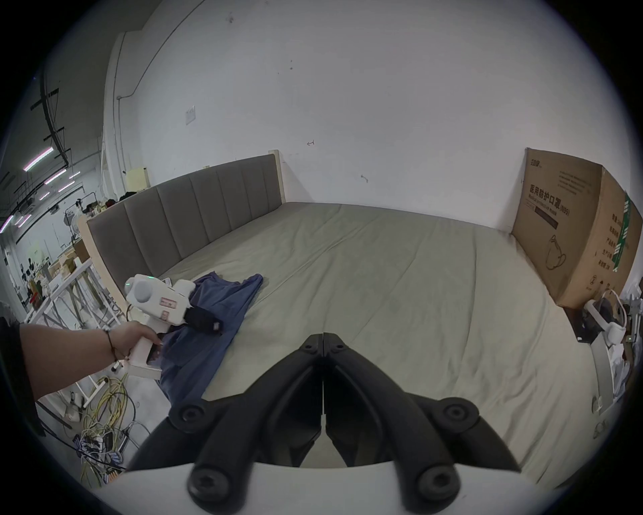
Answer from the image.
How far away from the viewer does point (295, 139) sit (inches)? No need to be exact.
It's roughly 42 in from the lens.

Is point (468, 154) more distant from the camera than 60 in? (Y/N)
N

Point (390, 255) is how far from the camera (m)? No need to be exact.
Close to 0.61 m.

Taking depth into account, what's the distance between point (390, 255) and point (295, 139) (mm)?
About 971 mm, straight-line.

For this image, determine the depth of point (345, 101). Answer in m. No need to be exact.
I'd say 0.81 m.

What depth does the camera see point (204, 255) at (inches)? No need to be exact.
Around 29 in.

